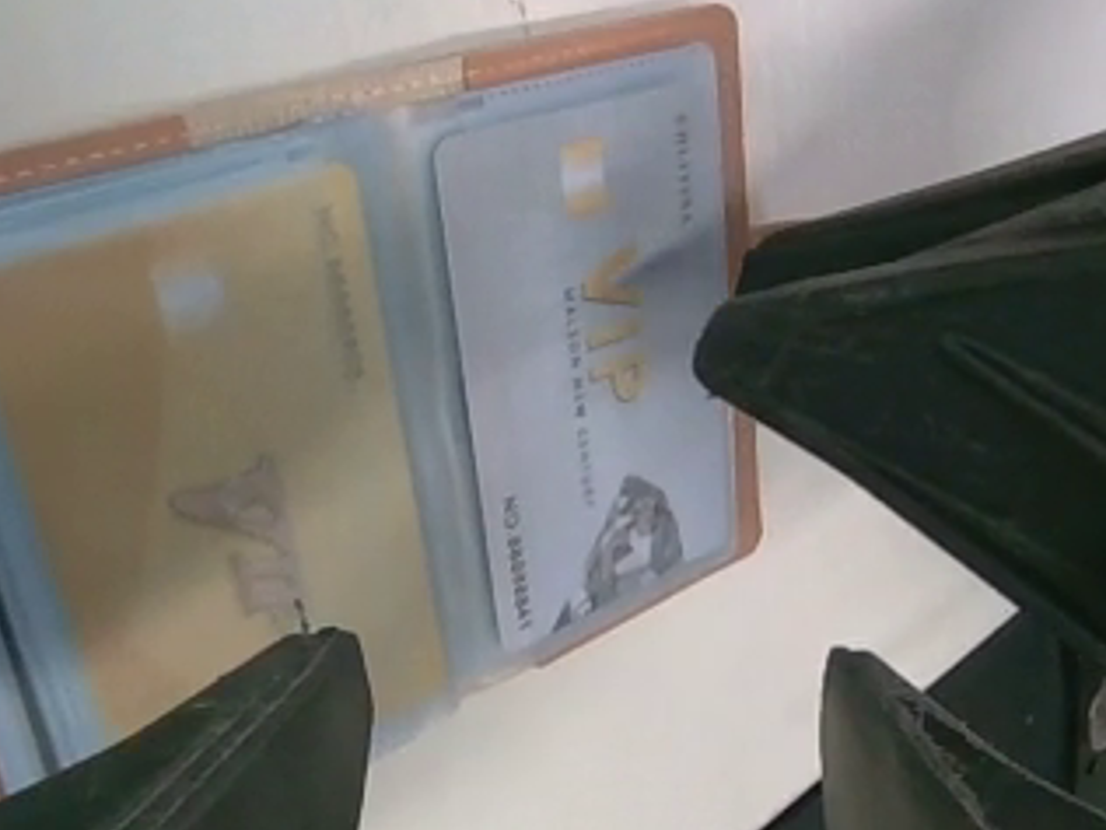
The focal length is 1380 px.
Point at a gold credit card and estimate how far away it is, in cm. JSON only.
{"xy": [183, 362], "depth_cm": 17.9}
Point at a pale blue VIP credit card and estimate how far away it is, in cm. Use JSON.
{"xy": [582, 211], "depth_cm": 22.0}
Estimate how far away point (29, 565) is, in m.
0.172
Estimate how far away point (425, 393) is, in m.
0.207
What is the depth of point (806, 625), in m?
0.303
